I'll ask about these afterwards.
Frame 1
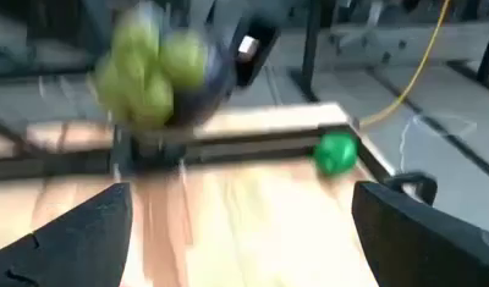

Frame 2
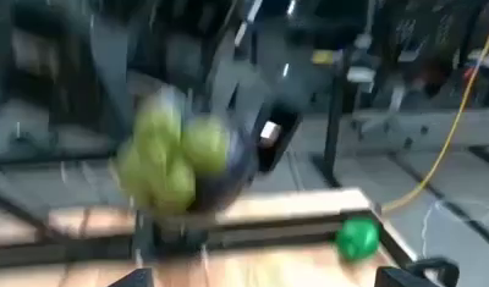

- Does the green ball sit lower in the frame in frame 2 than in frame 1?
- Yes
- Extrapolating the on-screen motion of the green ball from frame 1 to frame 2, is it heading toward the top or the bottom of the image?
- The bottom
